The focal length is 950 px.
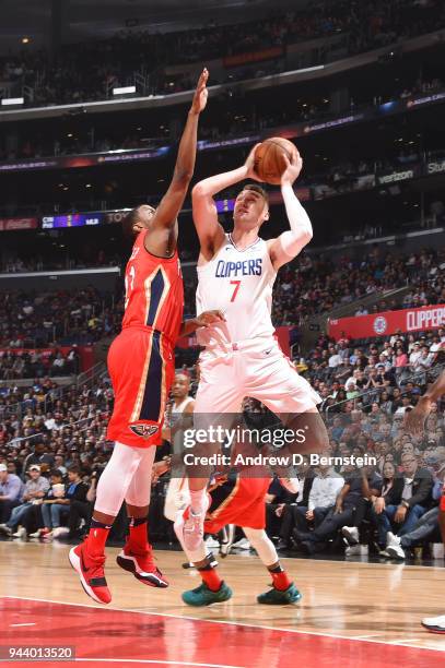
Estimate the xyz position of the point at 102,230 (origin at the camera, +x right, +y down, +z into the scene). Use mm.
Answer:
(-5018, -4310, 39438)

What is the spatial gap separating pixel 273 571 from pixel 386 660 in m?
2.14

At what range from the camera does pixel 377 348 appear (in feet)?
70.8

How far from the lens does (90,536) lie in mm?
5184

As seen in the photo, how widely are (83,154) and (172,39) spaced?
7.25 meters

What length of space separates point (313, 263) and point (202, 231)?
88.3 feet

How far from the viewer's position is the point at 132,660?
13.9 feet

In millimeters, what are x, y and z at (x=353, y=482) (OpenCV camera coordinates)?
(1557, 1771, 11219)

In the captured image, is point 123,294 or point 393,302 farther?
point 123,294

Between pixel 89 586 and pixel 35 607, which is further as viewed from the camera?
pixel 35 607

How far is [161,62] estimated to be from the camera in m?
40.3

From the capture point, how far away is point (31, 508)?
1560 cm

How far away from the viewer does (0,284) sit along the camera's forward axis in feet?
127

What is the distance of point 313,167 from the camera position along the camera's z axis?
3684 centimetres

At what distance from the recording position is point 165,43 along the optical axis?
1623 inches

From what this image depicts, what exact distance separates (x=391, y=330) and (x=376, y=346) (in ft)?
2.99

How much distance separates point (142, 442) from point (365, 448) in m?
7.24

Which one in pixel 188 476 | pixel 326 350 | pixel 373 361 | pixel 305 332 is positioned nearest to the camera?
pixel 188 476

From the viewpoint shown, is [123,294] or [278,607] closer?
[278,607]

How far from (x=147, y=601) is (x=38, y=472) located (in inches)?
379

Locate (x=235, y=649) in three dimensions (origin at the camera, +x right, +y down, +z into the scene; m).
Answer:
(0.06, 1.54, 4.59)

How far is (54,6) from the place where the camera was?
4338 cm

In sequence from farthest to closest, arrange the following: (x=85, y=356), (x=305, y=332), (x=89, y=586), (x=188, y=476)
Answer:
(x=85, y=356) > (x=305, y=332) > (x=188, y=476) > (x=89, y=586)
